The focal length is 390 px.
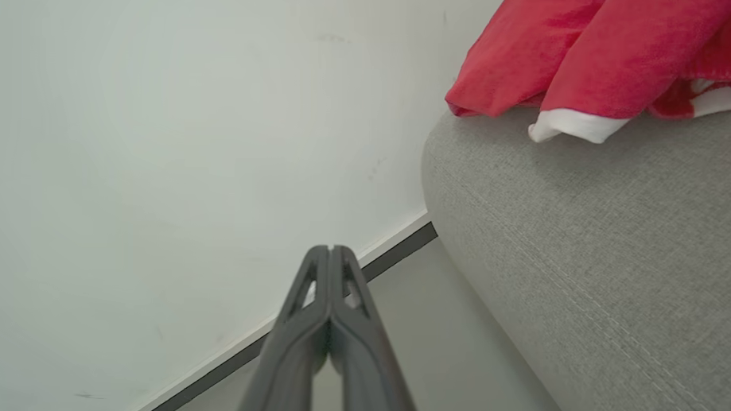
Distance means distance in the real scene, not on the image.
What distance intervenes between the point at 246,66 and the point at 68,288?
0.546 m

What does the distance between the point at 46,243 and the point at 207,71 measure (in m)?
0.432

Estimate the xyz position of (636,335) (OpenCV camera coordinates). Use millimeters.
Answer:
(130, 63, 189)

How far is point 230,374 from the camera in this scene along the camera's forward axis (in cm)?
85.9

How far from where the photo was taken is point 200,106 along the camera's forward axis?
600mm

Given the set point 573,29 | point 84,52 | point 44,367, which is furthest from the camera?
point 44,367

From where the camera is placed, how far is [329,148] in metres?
0.674

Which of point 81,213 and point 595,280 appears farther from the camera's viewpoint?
point 81,213

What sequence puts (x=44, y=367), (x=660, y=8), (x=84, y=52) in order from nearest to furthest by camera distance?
1. (x=660, y=8)
2. (x=84, y=52)
3. (x=44, y=367)

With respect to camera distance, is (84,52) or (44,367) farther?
(44,367)

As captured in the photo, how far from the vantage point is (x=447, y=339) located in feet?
2.054

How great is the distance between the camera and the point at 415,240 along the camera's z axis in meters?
0.794

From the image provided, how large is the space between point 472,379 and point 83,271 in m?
0.707

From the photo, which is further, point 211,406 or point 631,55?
point 211,406

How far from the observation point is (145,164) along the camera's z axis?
61.9 cm

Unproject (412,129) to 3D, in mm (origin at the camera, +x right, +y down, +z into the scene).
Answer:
(79, -131, 692)

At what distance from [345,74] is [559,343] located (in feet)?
1.665

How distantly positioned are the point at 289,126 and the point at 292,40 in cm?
12.9

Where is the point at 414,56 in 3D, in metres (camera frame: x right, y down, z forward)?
(0.076, -0.234, 0.636)

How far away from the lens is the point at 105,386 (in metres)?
0.811

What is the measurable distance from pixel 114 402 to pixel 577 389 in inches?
39.91

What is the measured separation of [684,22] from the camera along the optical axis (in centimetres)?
18.2

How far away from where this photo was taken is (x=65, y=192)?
2.001ft
